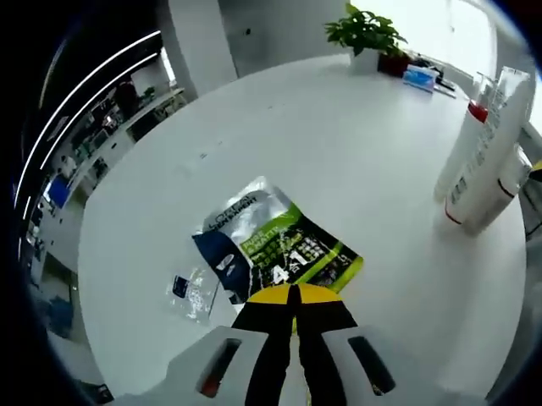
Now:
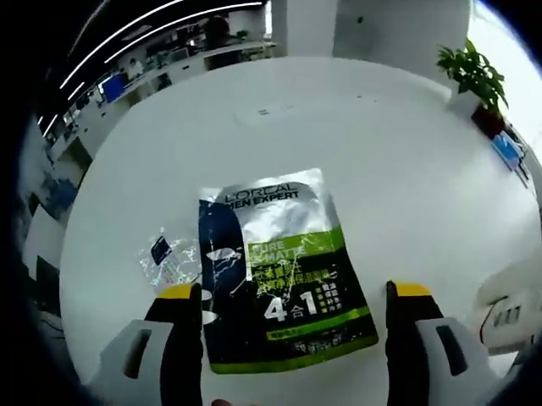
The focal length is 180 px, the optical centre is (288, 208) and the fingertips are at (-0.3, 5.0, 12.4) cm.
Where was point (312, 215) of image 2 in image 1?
[272, 206]
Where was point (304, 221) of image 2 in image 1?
[268, 212]
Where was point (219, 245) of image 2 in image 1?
[221, 257]
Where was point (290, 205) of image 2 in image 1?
[254, 208]
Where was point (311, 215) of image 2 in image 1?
[271, 206]
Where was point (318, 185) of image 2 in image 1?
[266, 186]
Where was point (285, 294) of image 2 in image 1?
[280, 260]
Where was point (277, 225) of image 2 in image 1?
[252, 223]
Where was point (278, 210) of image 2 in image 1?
[248, 214]
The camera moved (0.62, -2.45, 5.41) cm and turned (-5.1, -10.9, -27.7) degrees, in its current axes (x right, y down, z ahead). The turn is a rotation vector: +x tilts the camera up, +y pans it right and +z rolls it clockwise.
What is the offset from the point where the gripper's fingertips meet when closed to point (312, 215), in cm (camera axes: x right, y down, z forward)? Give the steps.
Same point in image 1: (272, 206)
Lens distortion: small
Without the rotation = (272, 206) rotated by (5.1, 10.9, 27.7) degrees = (312, 191)
Shift in y = 191 - 215 = -24 px
Pixels from centre = 191 - 208 = -17 px
Depth = (focal length * move down - pixels from centre * move ahead) / shift = (180 * (-2.45) - (-17) * 5.41) / (-24) = (-441 - (-91.97)) / (-24) = -349.03 / (-24) = 14.5 cm
Right of the camera = (x - centre x) * depth / focal length = (312 - 288) * 14.5 / 180 = 1.9 cm
Down from the camera = (y - centre y) * depth / focal length = (215 - 208) * 14.5 / 180 = 0.6 cm
Offset = (right, down, depth) - fingertips = (1.9, 0.6, 14.5) - (-0.3, 5.0, 12.4) = (2.2, -4.4, 2.1) cm
Between the fingers? no
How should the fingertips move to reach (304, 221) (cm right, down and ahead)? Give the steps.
Same point in image 1: (268, 212)
Lens distortion: small
Without the rotation = (268, 212) rotated by (5.1, 10.9, 27.7) degrees = (305, 195)
Shift in y = 195 - 221 = -26 px
Pixels from centre = 195 - 208 = -13 px
Depth = (focal length * move down - pixels from centre * move ahead) / shift = (180 * (-2.45) - (-13) * 5.41) / (-26) = (-441 - (-70.33)) / (-26) = -370.67 / (-26) = 14.3 cm
Right of the camera = (x - centre x) * depth / focal length = (304 - 288) * 14.3 / 180 = 1.3 cm
Down from the camera = (y - centre y) * depth / focal length = (221 - 208) * 14.3 / 180 = 1.0 cm
Offset = (right, down, depth) - fingertips = (1.3, 1.0, 14.3) - (-0.3, 5.0, 12.4) = (1.6, -4.0, 1.9) cm
Between the fingers? no
